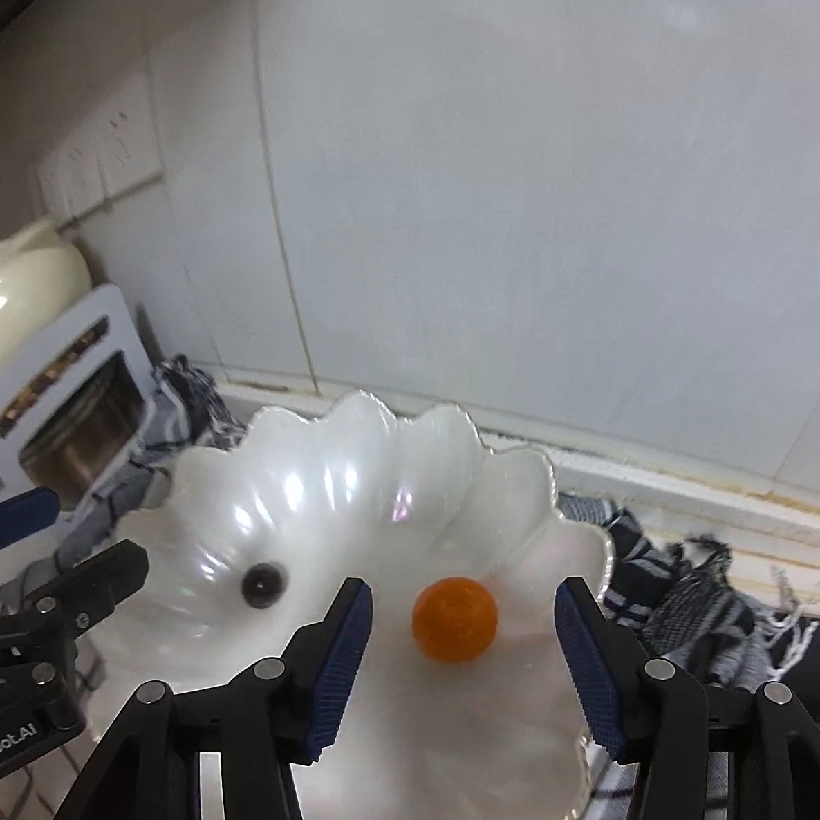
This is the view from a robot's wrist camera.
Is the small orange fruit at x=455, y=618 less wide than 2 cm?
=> no
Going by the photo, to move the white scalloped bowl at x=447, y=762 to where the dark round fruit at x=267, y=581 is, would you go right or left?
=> left
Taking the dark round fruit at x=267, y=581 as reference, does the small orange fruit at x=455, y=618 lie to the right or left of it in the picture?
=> right
